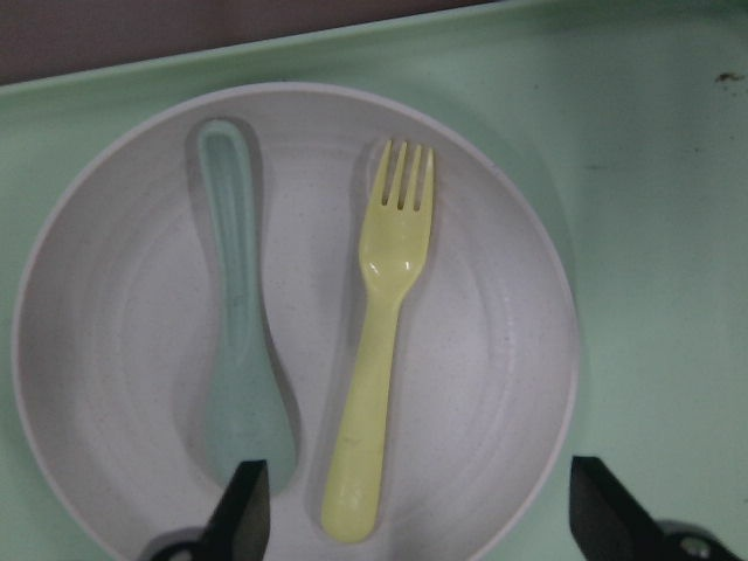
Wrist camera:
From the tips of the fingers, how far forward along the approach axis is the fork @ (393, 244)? 1.8 in
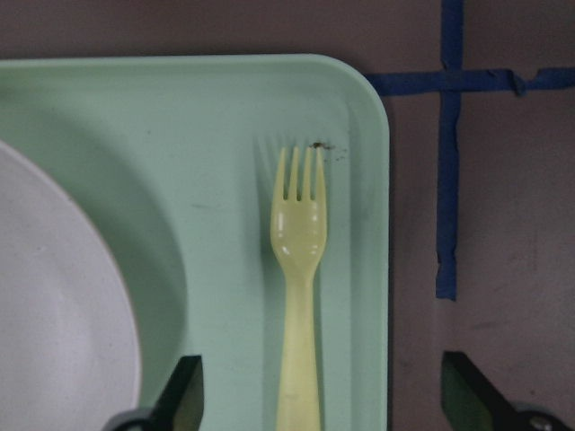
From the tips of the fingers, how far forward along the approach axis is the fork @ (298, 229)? 1.3 in
